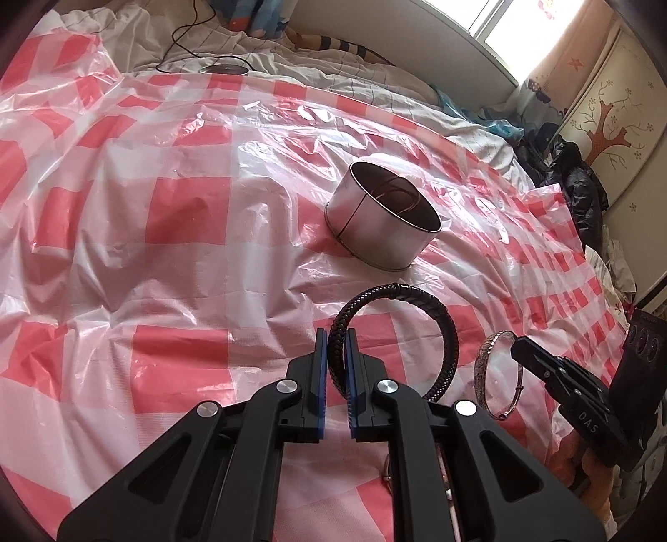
Report the depth value at the surface at (111,234). Give it in centimeters. 11.8
Where in the image do you see the crinkled red-and-white checked plastic sheet, and how far from the camera (in centimeters)? (188,209), 14.7 centimeters
Locate a round metal tin with one point. (384,221)
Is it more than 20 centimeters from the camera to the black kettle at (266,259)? not in the image
Next: the surface at (200,301) or the surface at (498,364), which is closer to the camera? surface at (200,301)
